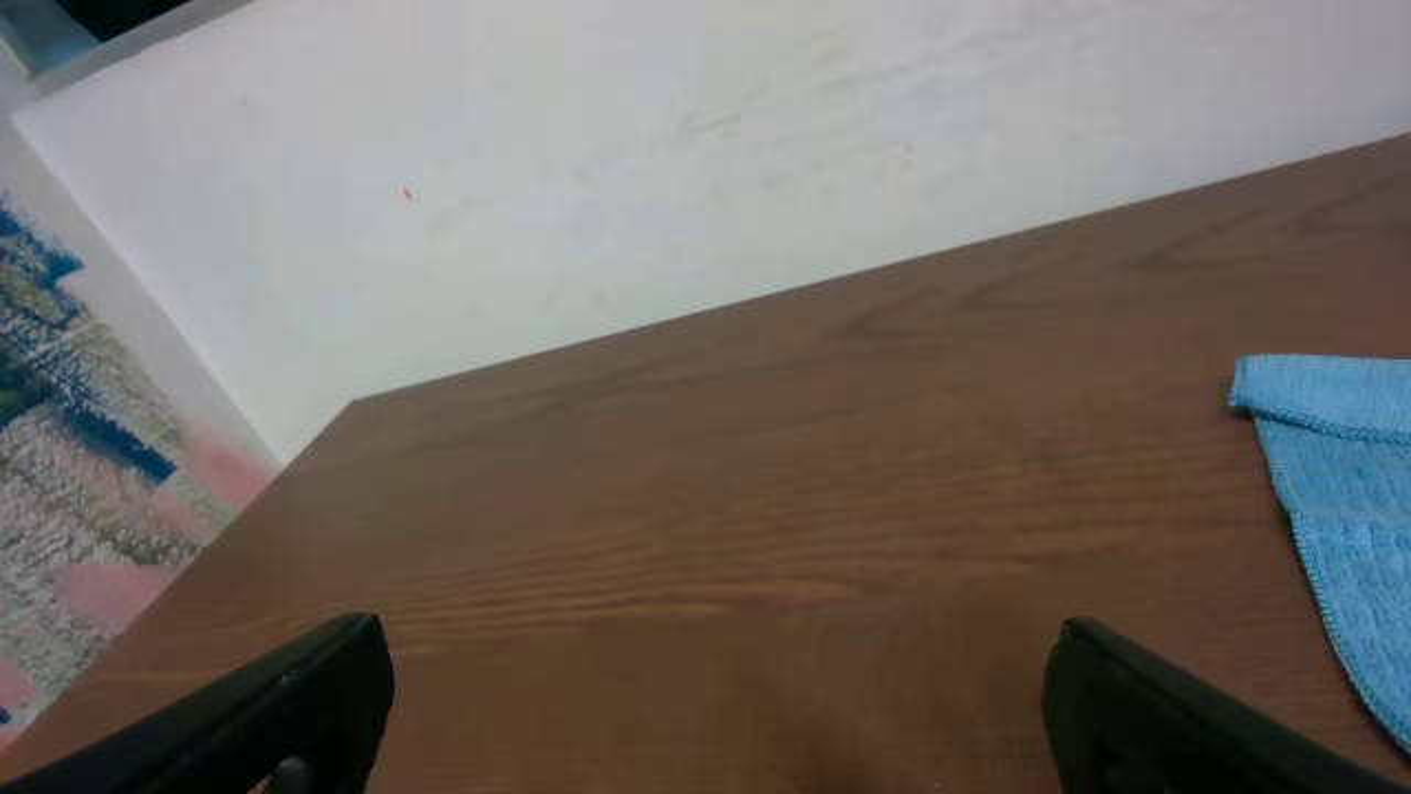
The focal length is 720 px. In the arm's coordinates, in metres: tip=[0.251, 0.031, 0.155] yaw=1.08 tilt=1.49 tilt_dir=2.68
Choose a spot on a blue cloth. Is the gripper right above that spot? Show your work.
Blue cloth: at (1326, 400)
Going straight down, the gripper lands: below the picture
Error right in the picture ≈ 0.232 m
Error up in the picture ≈ 0.204 m
Picture right, in the arm's axes = (cos(yaw), sin(yaw)) = (cos(1.08), sin(1.08)) = (0.471, 0.882)
Picture up, in the arm's axes = (-sin(yaw), cos(yaw)) = (-0.882, 0.471)
Move = error right × picture right + error up × picture up = 0.232 × (0.471, 0.882) + 0.204 × (-0.882, 0.471) = (-0.071, 0.301) m
Target = tip + move = (0.251, 0.031) + (-0.071, 0.301) = (0.180, 0.332) m
Distance to move = √((-0.071)² + 0.301²) = 0.309 m
Lined up (within 0.02 m)? 0.309 ≥ 0.02, so no
